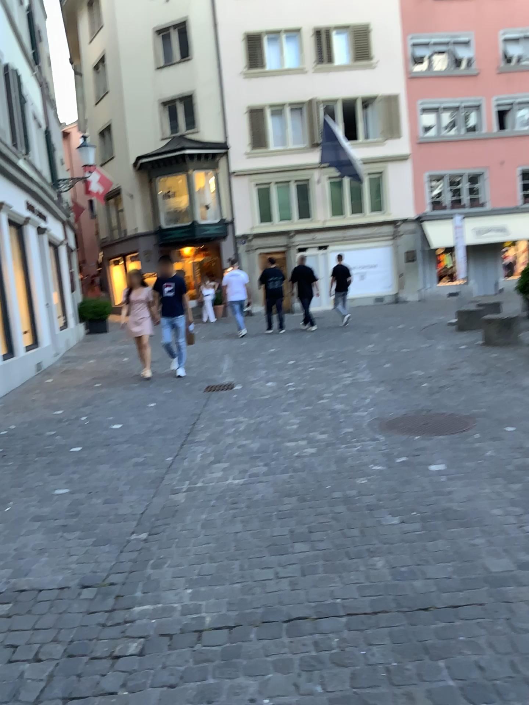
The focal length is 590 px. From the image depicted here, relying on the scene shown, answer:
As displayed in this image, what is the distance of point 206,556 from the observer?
2.74m

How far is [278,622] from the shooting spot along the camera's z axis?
2.14 meters

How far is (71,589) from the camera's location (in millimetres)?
2574

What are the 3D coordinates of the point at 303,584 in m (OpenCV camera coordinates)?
(0.16, 0.97, 2.39)

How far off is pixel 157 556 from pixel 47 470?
5.95 feet

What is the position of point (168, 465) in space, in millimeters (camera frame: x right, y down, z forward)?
(-680, 862, 4211)

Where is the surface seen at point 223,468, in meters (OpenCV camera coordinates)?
(-0.28, 0.85, 4.04)

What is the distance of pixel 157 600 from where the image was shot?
2.41 m

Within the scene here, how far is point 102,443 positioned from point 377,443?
7.40 feet

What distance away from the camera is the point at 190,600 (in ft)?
7.79

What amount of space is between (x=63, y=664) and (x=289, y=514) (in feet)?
4.43

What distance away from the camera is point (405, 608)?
7.02ft

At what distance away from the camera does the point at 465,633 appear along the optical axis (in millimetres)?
1970

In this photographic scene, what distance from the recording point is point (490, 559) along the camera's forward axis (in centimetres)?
245

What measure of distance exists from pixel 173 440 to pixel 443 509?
2.49 metres

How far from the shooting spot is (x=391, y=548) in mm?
2613

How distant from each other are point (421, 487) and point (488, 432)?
1.19 m
